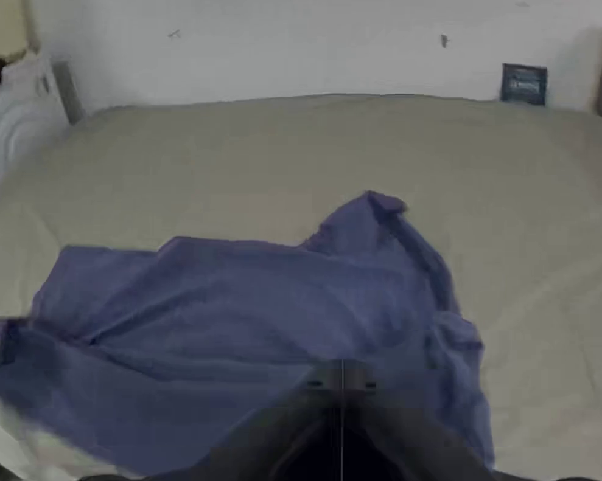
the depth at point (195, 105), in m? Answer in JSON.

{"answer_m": 1.150}

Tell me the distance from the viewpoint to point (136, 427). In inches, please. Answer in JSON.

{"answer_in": 10.6}

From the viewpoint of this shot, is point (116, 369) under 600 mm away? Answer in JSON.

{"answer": true}

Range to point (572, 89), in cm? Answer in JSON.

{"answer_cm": 90.7}

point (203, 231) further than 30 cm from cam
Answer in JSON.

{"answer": true}

